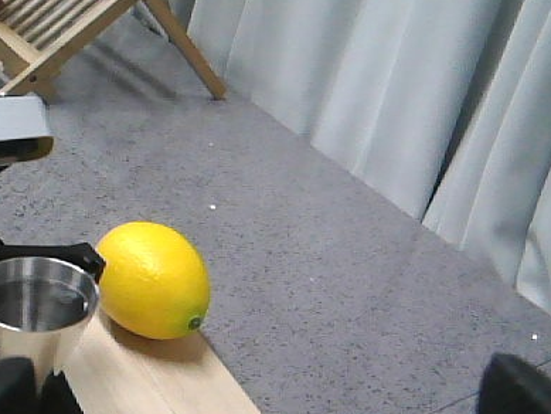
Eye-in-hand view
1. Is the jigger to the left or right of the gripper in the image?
Left.
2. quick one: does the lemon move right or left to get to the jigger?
Left.
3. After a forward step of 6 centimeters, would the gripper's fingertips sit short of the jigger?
Yes.
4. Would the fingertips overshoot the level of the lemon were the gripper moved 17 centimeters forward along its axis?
No.
